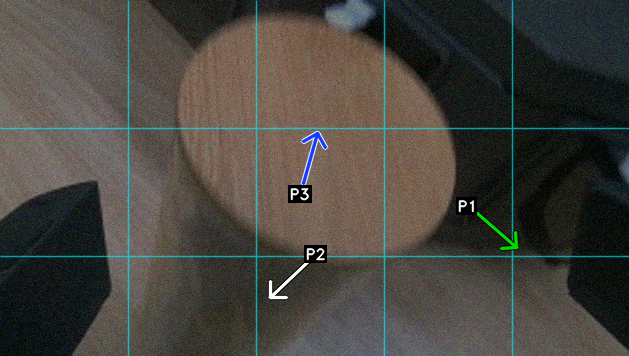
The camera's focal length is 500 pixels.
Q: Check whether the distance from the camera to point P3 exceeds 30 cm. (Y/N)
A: N
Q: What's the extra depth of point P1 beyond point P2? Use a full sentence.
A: The distance from the camera to point P1 minus the distance to point P2 comes out to 19 cm.
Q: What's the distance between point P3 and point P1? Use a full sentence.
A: Point P3 and point P1 are 23 cm apart.
